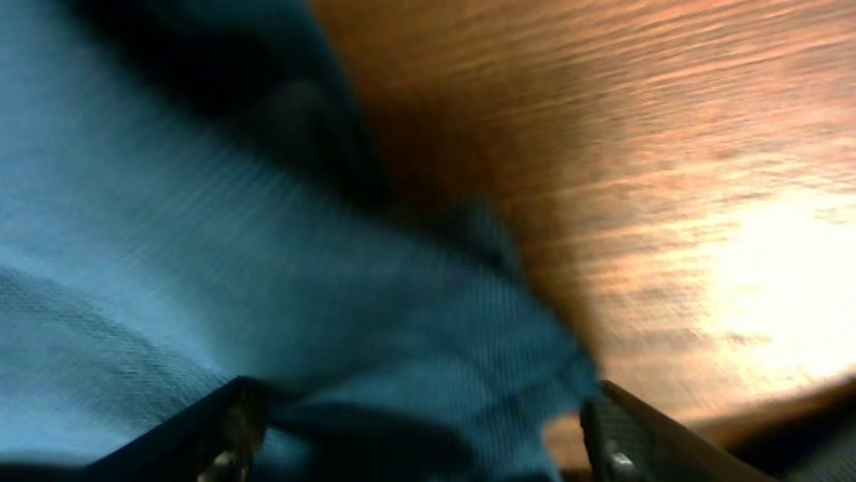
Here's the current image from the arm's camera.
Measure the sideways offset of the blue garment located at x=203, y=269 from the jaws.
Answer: Left: 4.6 centimetres.
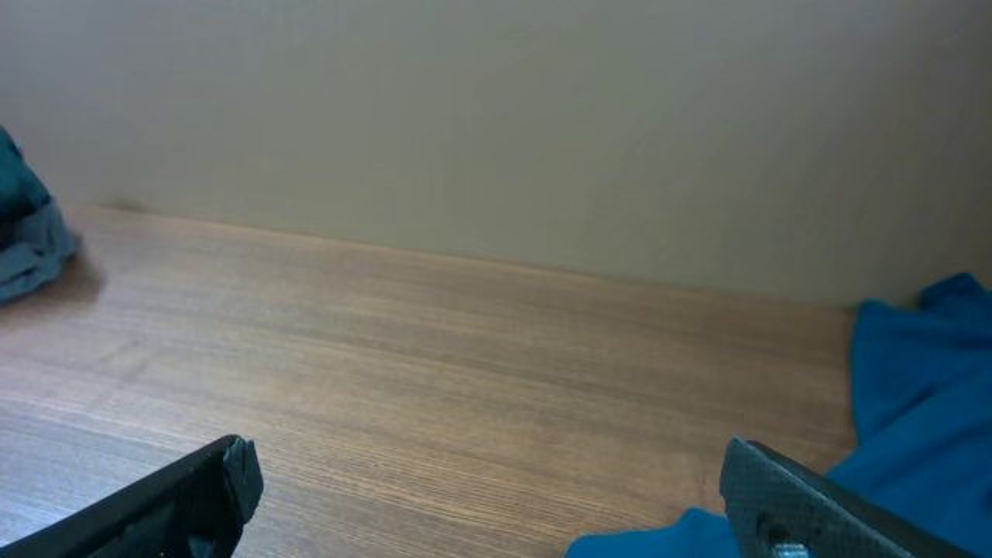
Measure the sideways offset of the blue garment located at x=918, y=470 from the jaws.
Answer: Right: 28.2 centimetres.
